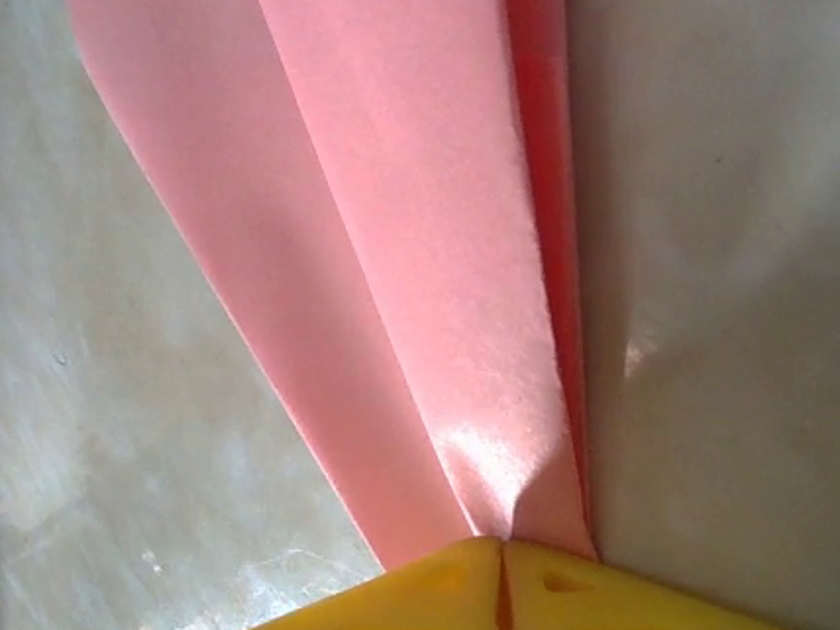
| Fingers up or down in cam image for the paper plane at pixel (377,201) | up |
